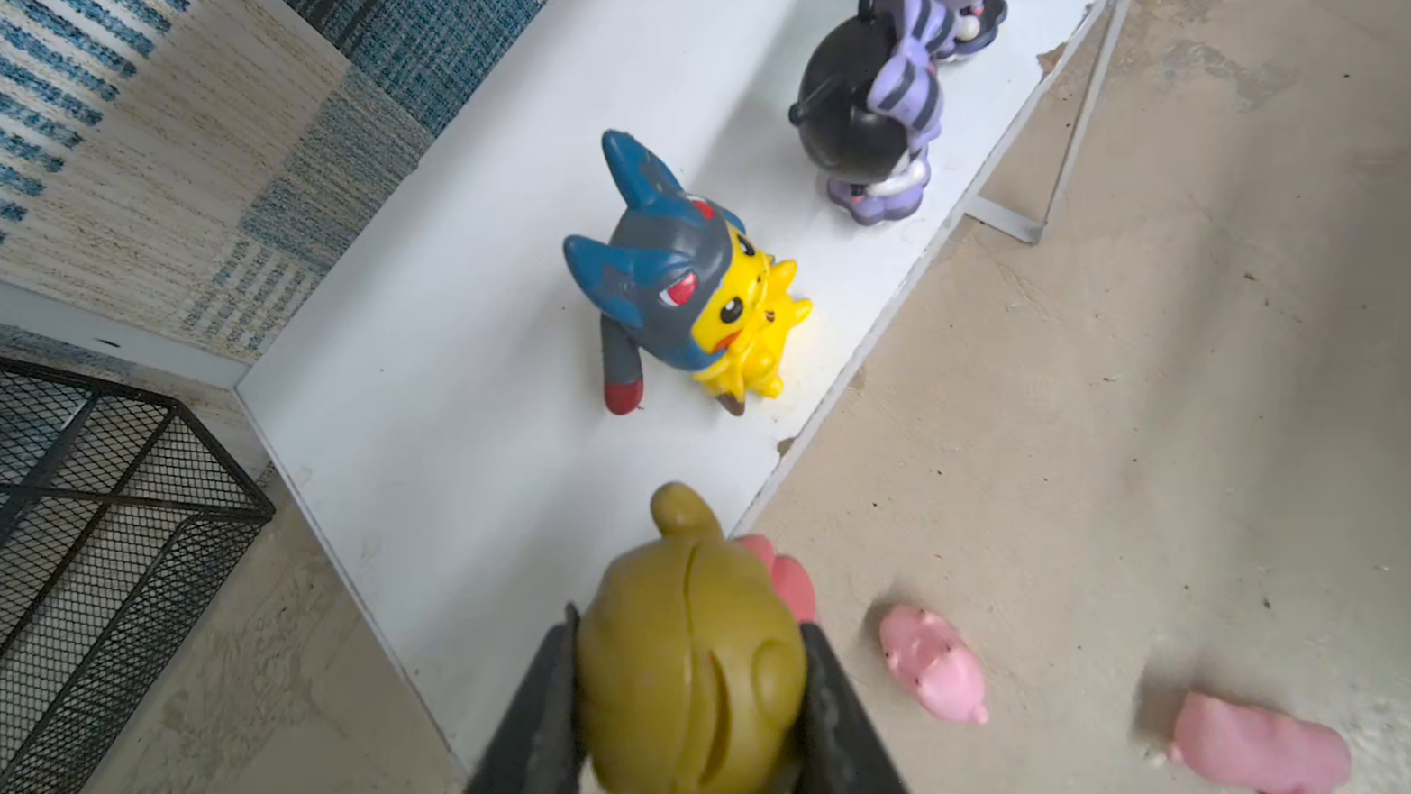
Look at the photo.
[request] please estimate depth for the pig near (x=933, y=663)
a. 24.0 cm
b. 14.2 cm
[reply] a
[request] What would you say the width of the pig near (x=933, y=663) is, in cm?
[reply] 2.8 cm
